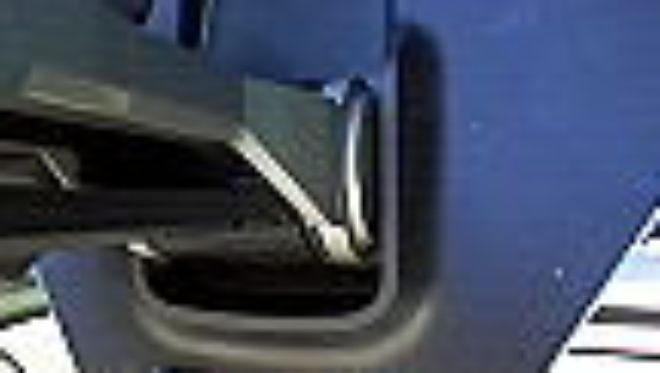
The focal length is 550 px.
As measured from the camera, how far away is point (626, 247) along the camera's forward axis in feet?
1.120

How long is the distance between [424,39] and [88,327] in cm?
35.8

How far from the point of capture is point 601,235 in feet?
1.135

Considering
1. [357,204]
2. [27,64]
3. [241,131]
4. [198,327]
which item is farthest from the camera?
[198,327]

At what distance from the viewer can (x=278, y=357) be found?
0.399m

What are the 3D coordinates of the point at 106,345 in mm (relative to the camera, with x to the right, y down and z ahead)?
(-186, 133, 458)

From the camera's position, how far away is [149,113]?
7.79 inches

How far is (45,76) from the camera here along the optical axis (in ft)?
0.507

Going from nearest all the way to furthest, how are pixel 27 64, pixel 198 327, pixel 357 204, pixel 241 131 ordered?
pixel 27 64, pixel 241 131, pixel 357 204, pixel 198 327

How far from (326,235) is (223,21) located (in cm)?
26.3

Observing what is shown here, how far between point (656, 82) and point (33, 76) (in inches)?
13.89

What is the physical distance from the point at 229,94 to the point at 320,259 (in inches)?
6.13

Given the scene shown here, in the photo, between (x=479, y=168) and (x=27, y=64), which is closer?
(x=27, y=64)

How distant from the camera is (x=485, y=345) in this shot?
355 millimetres

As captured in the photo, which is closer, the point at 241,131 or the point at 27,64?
the point at 27,64

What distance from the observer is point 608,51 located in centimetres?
36.0

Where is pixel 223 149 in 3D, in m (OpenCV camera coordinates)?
(-0.051, -0.017, 0.264)

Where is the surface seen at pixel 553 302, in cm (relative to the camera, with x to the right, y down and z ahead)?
(14.4, 7.5, 34.7)

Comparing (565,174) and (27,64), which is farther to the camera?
(565,174)

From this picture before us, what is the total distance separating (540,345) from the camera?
13.64 inches

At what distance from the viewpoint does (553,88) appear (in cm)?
36.5

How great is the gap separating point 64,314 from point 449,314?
1.086 feet

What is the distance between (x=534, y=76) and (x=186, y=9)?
1.012ft
